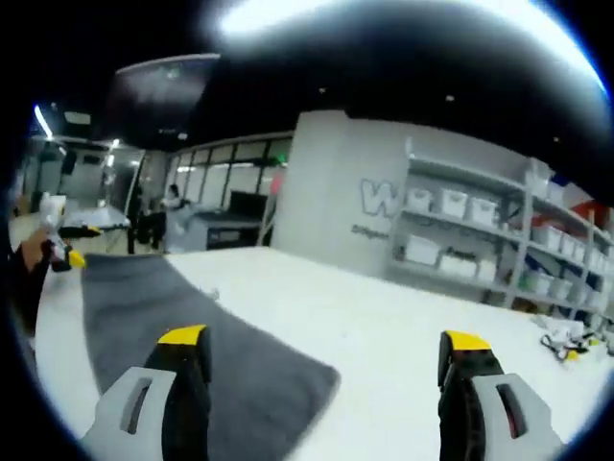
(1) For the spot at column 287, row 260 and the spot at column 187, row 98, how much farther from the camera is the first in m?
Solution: 0.53m.
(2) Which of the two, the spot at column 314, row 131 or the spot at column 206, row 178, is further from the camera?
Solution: The spot at column 206, row 178.
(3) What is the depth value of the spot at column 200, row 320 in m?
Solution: 0.33m.
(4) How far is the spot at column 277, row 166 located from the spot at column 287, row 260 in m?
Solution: 3.23m.
